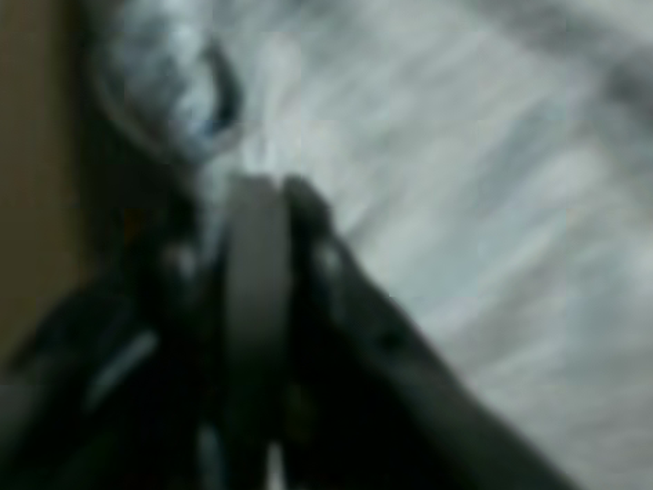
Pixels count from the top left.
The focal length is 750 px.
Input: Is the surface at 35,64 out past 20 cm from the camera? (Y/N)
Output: N
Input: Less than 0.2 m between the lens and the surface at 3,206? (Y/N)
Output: Y
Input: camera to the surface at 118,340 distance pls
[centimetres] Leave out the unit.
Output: 8
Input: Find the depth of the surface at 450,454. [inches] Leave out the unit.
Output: 3
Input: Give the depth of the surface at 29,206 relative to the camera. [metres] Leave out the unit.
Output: 0.16
